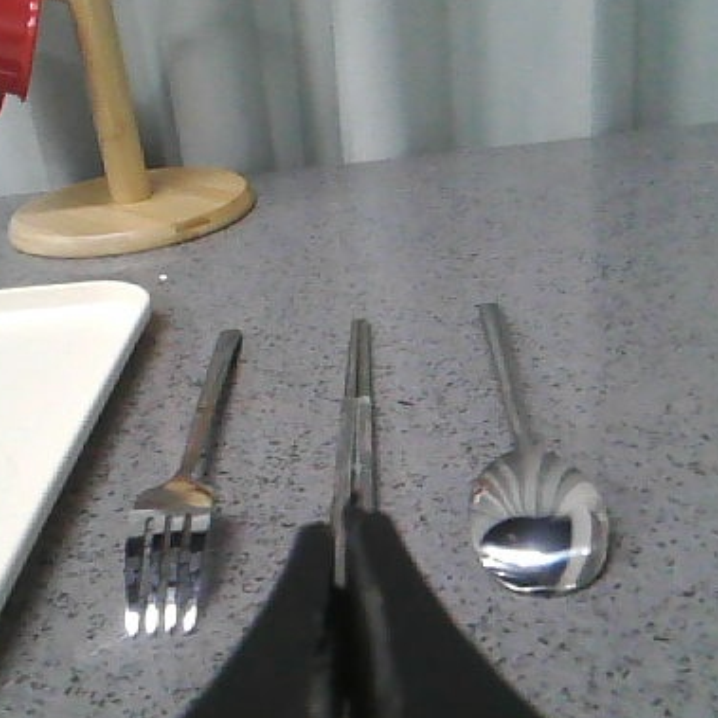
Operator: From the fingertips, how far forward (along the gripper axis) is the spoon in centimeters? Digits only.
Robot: 12.1
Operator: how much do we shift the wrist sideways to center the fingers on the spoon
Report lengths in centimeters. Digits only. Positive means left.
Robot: -5.3
